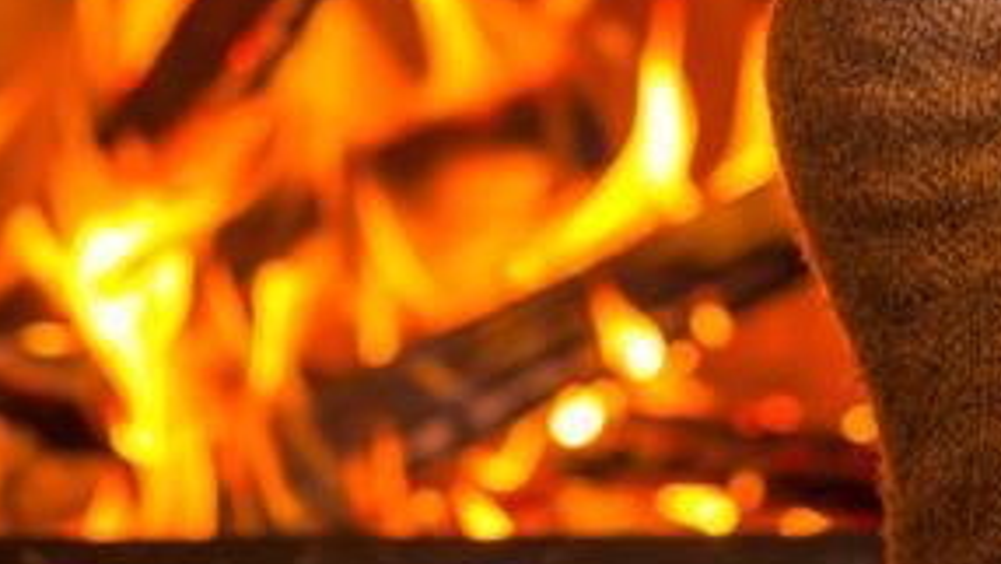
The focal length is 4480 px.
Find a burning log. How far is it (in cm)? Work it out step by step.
Pixel: (558, 334)
Endpoints: (327, 443), (792, 222)
Size in the image = √((792 − 327)² + (443 − 222)²) = 515 px
True size ≈ 14.1 cm
Depth = focal length × true size ÷ size in the image = 4480 × 14.1 ÷ 515 = 122.7 cm
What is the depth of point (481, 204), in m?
1.397
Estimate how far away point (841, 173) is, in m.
0.903
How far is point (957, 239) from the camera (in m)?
0.895
